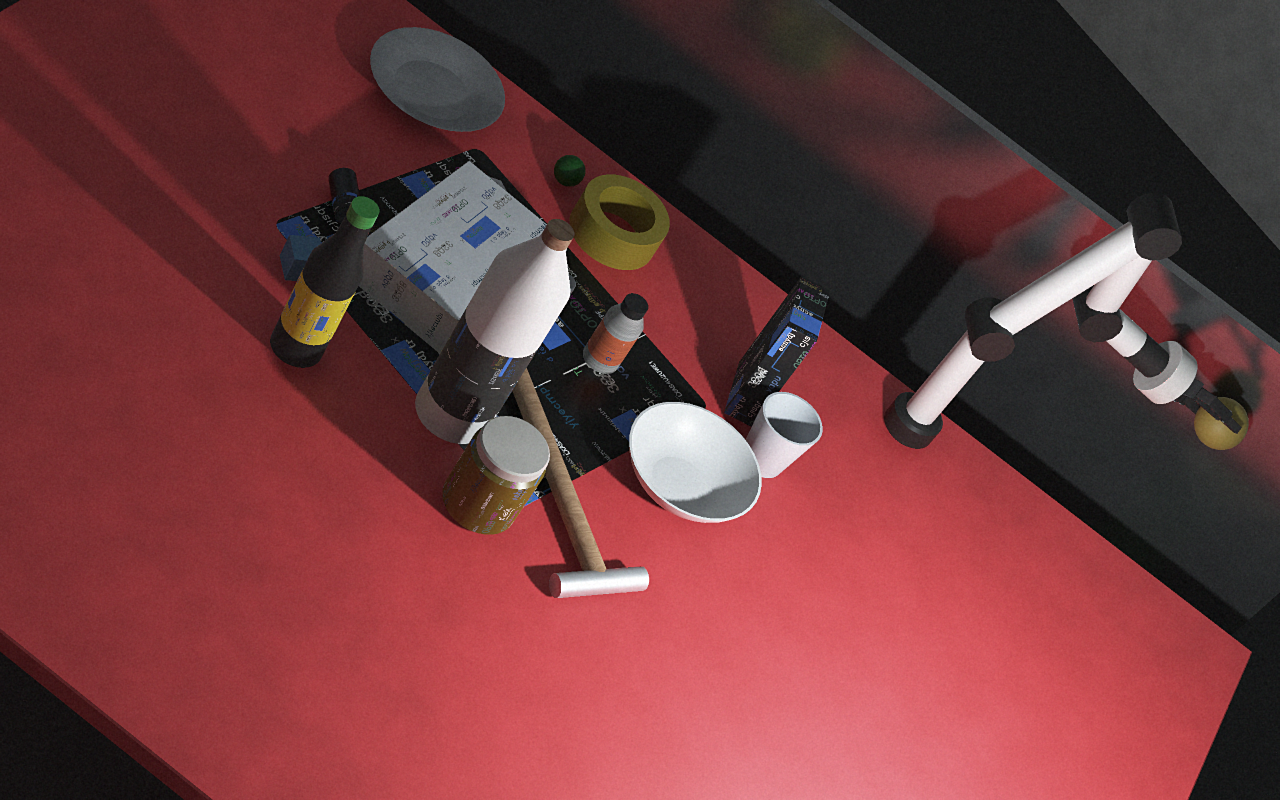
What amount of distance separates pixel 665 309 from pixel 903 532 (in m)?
0.398

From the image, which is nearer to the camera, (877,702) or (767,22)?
(877,702)

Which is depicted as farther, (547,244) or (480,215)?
(480,215)

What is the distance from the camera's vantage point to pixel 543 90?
307.8cm

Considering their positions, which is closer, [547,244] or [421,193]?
[547,244]

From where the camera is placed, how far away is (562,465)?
2466mm

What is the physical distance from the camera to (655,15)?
292.6cm

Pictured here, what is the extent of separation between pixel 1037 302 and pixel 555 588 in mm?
675

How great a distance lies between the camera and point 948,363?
8.819 ft

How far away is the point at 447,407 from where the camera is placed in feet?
7.928

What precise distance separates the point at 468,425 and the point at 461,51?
0.630 metres

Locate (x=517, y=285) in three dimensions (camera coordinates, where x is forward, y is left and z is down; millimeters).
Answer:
(2286, 126, -118)

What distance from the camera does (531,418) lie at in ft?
8.192

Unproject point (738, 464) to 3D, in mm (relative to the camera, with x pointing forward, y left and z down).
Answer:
(2581, -114, 75)

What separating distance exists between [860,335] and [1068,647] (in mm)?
578

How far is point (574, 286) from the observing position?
2.571 m

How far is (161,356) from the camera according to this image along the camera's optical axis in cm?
235.5
